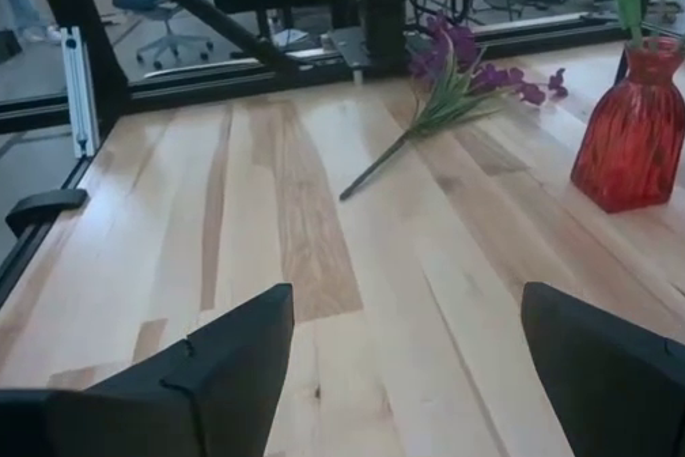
Tell me the sideways offset of the small red vase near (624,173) relative to the end effector. Answer in millimeters. Answer: Maybe 169 mm right.
Distance from the jaw tips to the small red vase along the approach axis, in millimeters? Answer: Something like 204 mm.
How much does the wrist need to advance for the fingertips to be even with the stem near (390,151), in millimeters? Answer: 308 mm.
